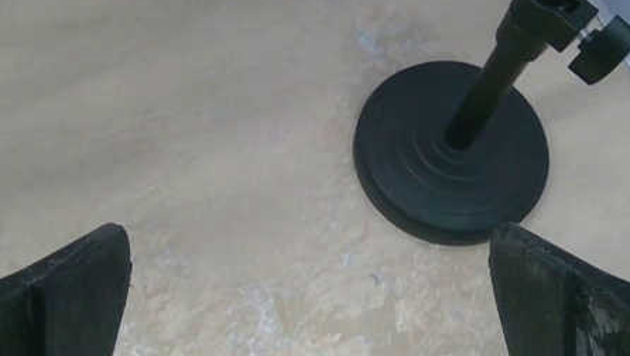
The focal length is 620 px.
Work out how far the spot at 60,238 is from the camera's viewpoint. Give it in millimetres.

Roughly 328 mm from the viewpoint.

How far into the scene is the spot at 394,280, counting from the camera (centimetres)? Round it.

The spot at 394,280 sits about 33 cm away.

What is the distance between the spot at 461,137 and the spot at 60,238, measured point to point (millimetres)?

Just about 221 mm.

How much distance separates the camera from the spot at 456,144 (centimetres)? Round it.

Its depth is about 34 cm.

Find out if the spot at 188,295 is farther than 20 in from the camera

No.

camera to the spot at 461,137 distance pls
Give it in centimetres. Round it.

Estimated at 33 cm.

